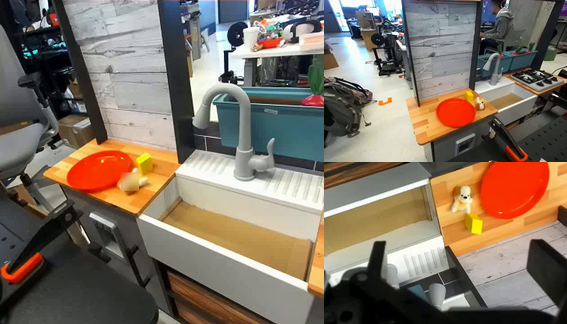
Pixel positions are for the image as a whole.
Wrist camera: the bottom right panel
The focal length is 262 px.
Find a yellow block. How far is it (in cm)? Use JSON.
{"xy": [474, 223], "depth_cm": 64.3}
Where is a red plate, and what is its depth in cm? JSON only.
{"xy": [513, 183], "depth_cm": 64.3}
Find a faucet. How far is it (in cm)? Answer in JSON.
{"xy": [437, 295], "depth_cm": 56.4}
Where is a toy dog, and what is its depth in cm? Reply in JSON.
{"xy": [462, 200], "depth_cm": 61.3}
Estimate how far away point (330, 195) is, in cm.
66.8
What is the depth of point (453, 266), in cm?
68.8
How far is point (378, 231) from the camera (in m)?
0.748
